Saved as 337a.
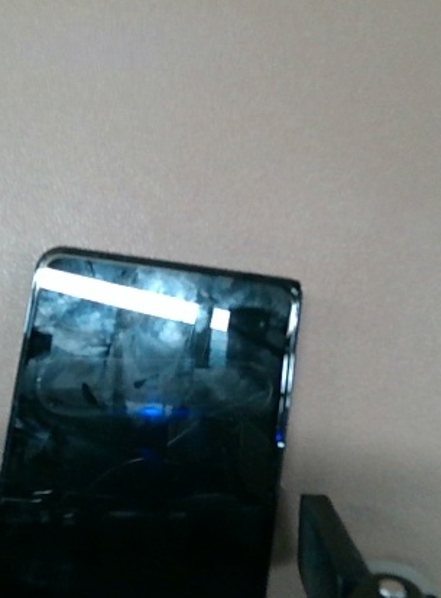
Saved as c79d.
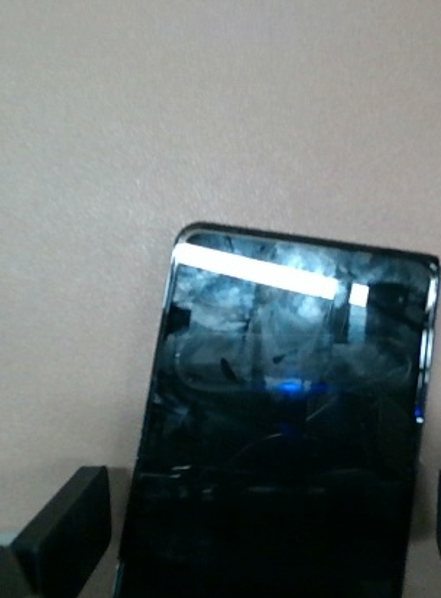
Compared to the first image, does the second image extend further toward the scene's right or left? left
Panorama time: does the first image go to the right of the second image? yes
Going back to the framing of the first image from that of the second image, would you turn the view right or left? right
